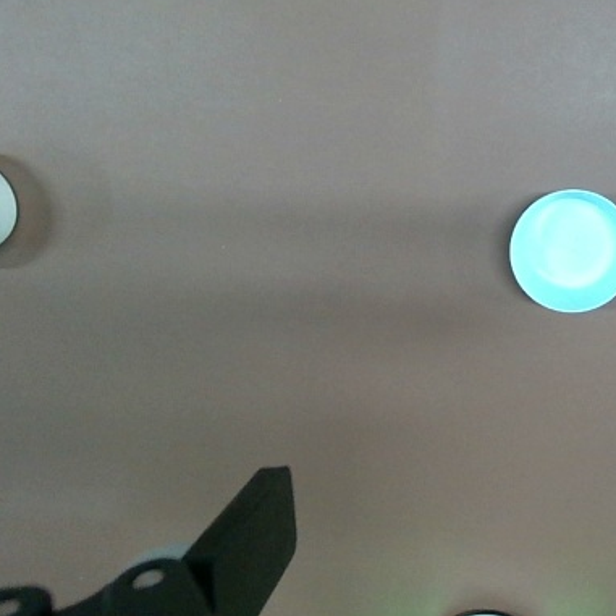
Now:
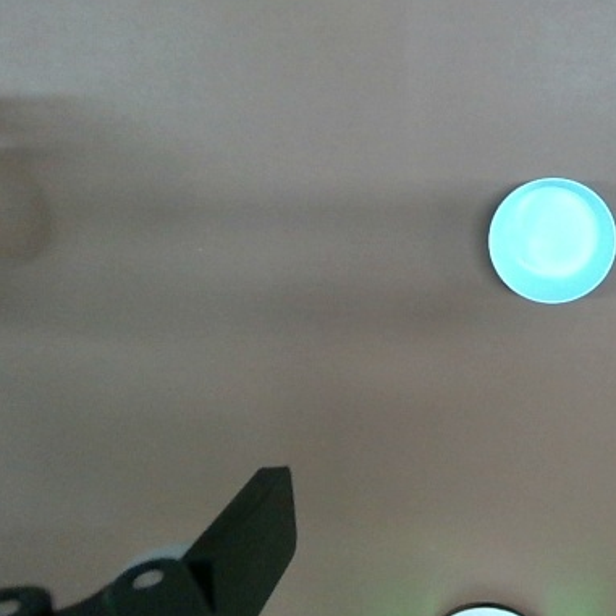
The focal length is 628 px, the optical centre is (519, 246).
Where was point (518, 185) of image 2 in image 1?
[540, 196]
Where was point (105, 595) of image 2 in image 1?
on the gripper
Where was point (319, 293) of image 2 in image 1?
[339, 294]
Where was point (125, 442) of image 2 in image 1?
[137, 435]
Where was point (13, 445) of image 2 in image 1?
[25, 434]
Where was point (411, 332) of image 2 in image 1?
[428, 336]
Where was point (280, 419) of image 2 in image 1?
[293, 418]
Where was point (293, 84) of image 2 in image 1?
[324, 89]
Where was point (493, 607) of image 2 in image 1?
[495, 614]
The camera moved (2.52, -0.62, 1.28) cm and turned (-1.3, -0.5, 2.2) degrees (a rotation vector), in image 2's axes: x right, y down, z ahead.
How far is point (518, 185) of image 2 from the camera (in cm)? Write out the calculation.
In image 1: (540, 196)
Lens distortion: small
Corrected for the turn = (540, 196) rotated by (1.3, 0.5, -2.2) degrees = (543, 181)
Shift in x = 543 - 518 = 25 px
Pixels from centre = 543 - 519 = 24 px
Depth = (focal length * move right - pixels from centre * move ahead) / shift = (628 * 2.52 - 24 * 1.28) / 25 = (1582.56 - 30.72) / 25 = 1551.84 / 25 = 62.1 cm
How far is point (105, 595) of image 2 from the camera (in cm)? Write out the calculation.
In image 1: it moves with the camera, so can't triangulate
Depth by eye ≈ 10.1 cm
